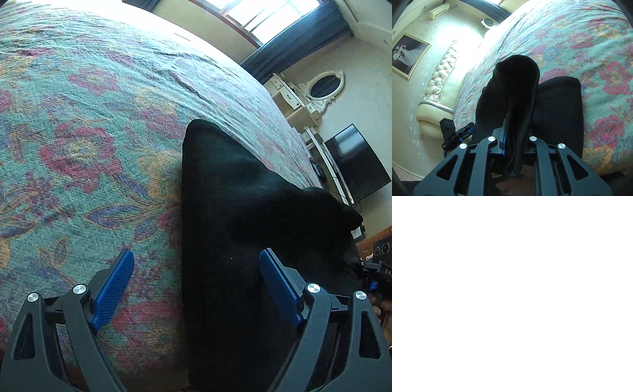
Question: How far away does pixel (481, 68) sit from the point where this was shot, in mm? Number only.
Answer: 729

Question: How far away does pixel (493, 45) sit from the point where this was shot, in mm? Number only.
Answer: 750

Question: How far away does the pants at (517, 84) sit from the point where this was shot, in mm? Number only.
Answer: 106

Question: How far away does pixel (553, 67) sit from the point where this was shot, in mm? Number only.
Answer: 213

